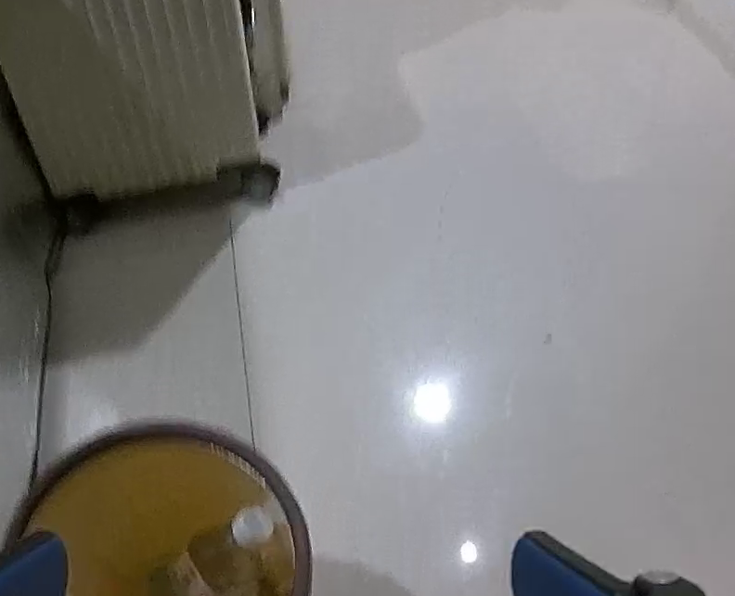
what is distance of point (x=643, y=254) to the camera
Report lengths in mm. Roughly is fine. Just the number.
1006
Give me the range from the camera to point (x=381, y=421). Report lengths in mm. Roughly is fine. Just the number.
828
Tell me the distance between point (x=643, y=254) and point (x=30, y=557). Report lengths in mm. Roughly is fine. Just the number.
1032
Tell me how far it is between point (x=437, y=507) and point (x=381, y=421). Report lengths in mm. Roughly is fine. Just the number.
131
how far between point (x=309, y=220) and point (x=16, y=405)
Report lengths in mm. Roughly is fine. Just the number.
515
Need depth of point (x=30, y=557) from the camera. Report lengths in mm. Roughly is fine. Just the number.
102
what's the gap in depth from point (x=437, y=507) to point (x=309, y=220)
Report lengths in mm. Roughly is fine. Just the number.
303
